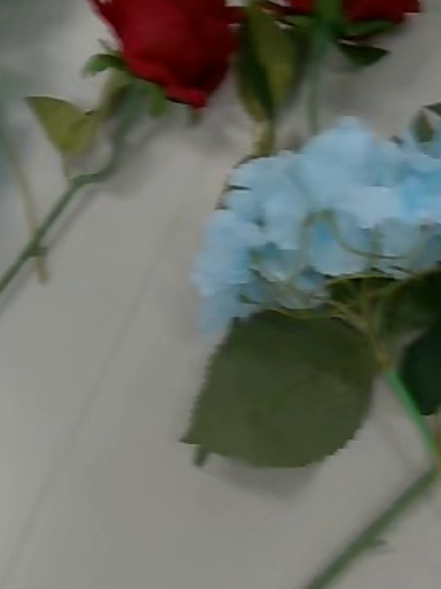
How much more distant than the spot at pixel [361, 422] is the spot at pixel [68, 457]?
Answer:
The depth offset of the spot at pixel [68, 457] relative to the spot at pixel [361, 422] is 8.6 cm.
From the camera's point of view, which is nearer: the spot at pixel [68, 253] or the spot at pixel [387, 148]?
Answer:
In the depth comparison of the spot at pixel [68, 253] and the spot at pixel [387, 148], the closer one is the spot at pixel [387, 148].
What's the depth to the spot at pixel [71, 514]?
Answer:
The estimated depth of the spot at pixel [71, 514] from the camera is 39.8 cm.
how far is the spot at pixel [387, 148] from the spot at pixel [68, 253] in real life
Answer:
The spot at pixel [387, 148] lies at a distance from the spot at pixel [68, 253] of about 23.8 cm.
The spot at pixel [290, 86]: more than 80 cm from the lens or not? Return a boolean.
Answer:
False
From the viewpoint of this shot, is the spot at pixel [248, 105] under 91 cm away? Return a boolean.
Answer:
True
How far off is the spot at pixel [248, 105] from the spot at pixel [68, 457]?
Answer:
The estimated distance from the spot at pixel [248, 105] to the spot at pixel [68, 457] is 24.8 cm.
